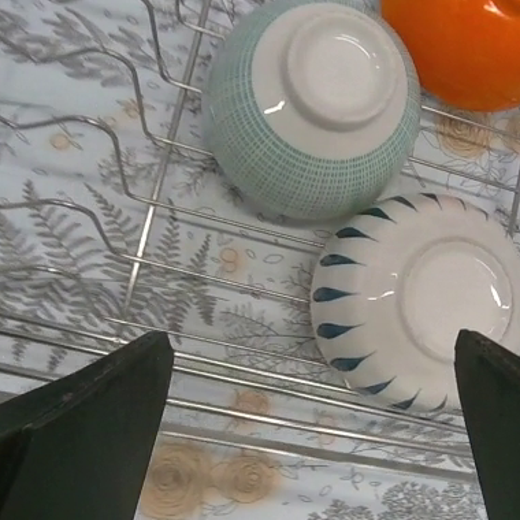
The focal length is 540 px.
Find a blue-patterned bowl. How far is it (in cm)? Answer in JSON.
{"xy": [420, 268], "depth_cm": 23.4}
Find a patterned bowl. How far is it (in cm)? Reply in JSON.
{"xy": [311, 93], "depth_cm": 22.2}
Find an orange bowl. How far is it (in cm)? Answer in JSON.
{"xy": [490, 14], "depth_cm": 25.2}
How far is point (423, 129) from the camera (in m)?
0.322
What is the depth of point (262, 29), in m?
0.233
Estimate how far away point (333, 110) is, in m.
0.224
